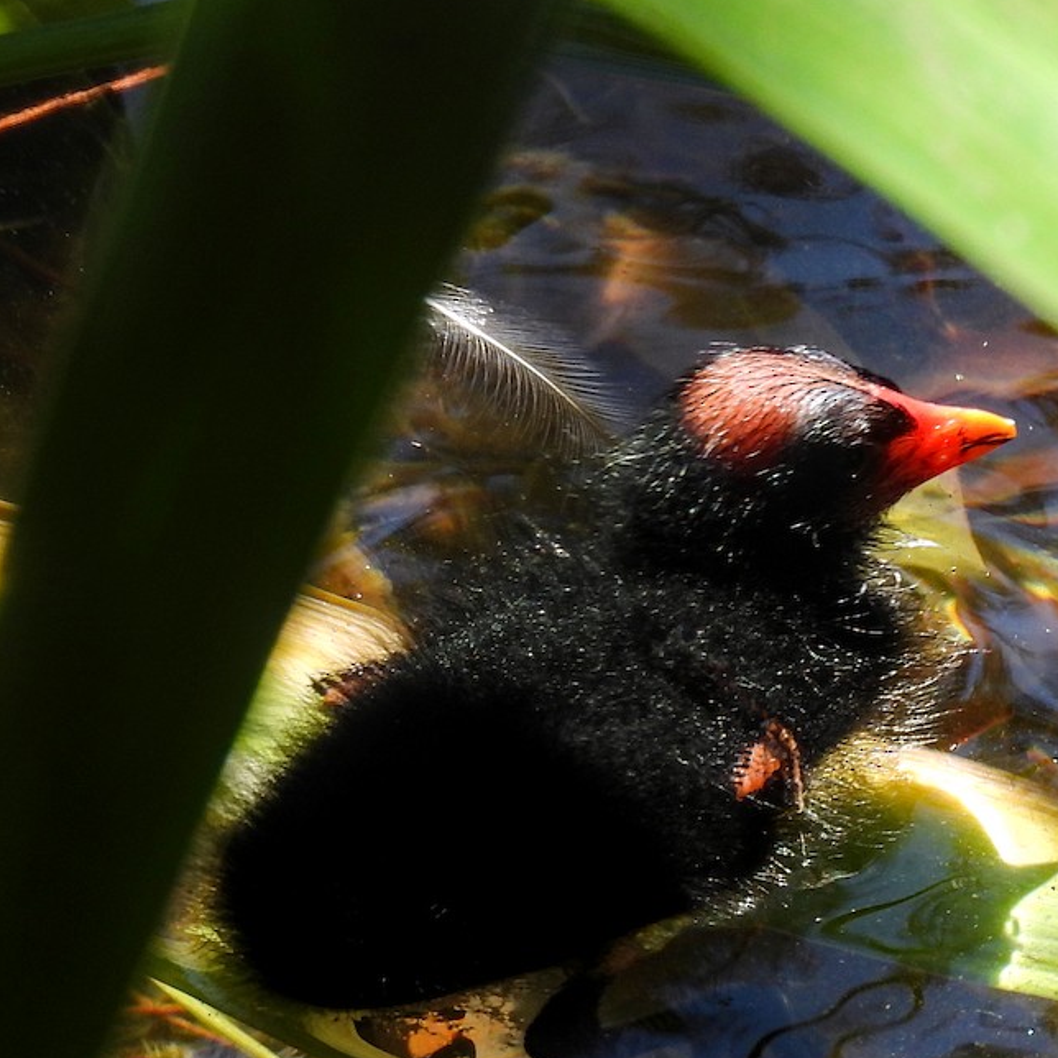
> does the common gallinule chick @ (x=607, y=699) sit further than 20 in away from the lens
no
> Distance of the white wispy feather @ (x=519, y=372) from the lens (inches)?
about 10.4 in
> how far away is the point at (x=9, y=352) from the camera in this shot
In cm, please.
about 26.5 cm
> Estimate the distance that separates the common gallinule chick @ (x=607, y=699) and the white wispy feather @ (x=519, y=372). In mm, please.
about 51 mm
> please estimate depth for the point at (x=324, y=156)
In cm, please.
about 11.1 cm
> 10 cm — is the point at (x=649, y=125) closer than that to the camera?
no
